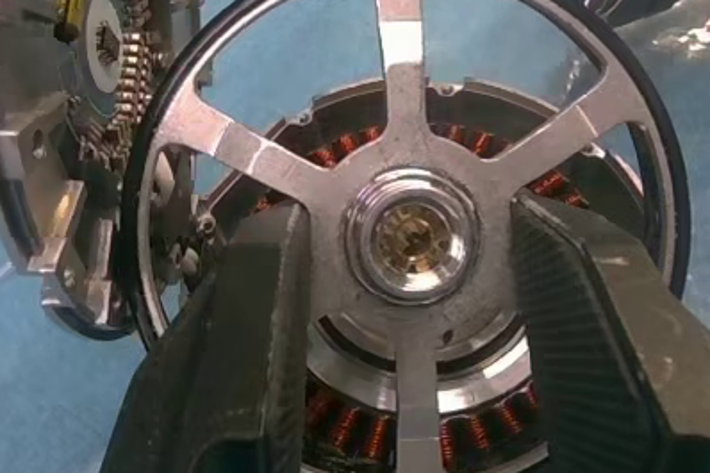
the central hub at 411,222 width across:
18 millimeters.
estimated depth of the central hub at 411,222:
97 millimeters.
